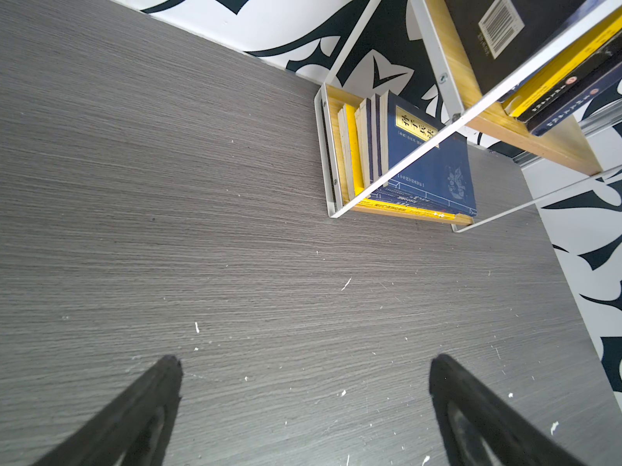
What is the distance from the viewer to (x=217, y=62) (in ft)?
1.20

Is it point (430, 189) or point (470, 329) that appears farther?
point (470, 329)

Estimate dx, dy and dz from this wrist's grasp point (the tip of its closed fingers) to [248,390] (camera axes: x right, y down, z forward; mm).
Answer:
(-57, 95, 161)

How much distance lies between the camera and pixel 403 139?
0.36m

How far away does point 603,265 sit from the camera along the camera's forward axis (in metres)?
0.66

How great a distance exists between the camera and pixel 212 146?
0.32 meters

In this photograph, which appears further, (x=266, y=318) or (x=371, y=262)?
(x=371, y=262)

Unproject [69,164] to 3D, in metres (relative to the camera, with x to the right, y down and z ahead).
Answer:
(-0.233, -0.062, 0.242)

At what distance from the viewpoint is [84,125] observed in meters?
0.26

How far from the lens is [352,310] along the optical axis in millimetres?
343

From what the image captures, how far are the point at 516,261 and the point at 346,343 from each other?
0.48 m

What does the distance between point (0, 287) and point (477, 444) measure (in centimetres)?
31.2

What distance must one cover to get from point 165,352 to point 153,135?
0.713 ft

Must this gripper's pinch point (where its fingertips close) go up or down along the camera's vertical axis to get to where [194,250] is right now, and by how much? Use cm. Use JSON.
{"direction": "up", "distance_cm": 3.0}

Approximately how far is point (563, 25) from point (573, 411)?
0.61m

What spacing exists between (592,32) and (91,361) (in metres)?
0.45

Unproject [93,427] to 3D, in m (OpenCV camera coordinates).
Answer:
(-0.053, 0.044, 0.064)

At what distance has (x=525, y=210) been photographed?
2.281ft

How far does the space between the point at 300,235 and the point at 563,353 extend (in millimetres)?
597

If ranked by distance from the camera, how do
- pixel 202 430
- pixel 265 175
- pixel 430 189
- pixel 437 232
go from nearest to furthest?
pixel 202 430 → pixel 265 175 → pixel 430 189 → pixel 437 232

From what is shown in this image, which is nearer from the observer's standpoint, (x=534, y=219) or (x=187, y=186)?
(x=187, y=186)

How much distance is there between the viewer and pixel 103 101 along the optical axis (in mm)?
274

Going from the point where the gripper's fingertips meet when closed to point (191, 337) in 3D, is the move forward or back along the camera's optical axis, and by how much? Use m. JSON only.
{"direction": "forward", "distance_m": 0.152}

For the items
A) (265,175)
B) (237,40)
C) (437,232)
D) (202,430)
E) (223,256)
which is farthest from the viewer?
(437,232)

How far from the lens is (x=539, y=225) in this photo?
705mm

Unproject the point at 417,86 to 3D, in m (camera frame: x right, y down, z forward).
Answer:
(0.220, -0.285, 0.537)

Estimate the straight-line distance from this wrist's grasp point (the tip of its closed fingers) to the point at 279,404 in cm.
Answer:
20.7
